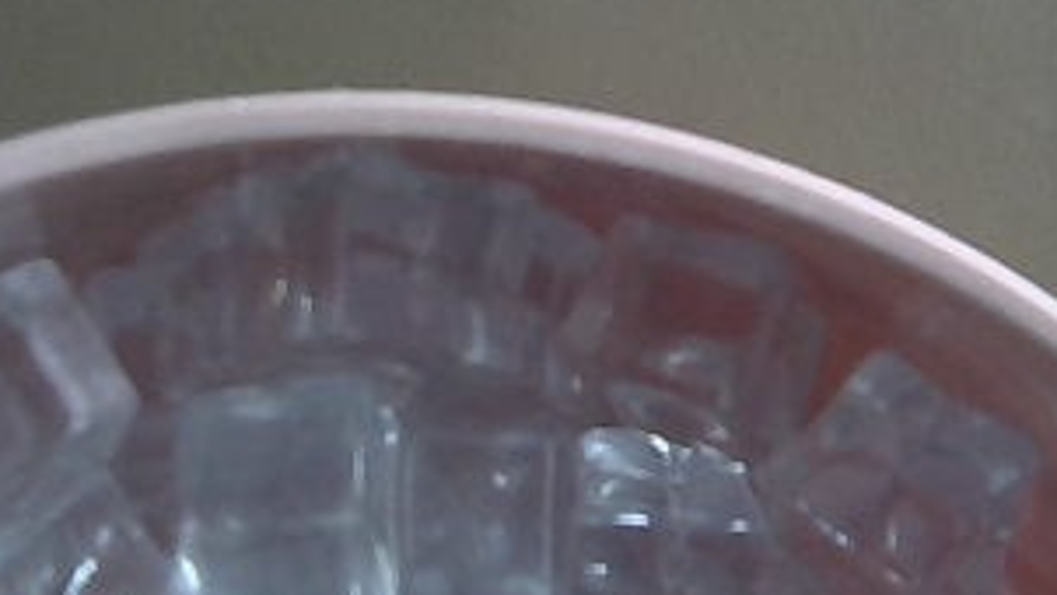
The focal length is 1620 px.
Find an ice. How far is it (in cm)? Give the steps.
Location: (691, 341)
Edges: (576, 308), (818, 366)
Apparent span = √((818 - 576)² + (366 - 308)²) = 249 px
Physical span ≈ 2.8 cm
Distance = focal length · physical span / apparent span = 1620 · 2.8 / 249 = 18.2 cm
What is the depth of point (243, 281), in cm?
17.2
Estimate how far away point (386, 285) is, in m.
0.170
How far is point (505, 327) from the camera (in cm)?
17.5
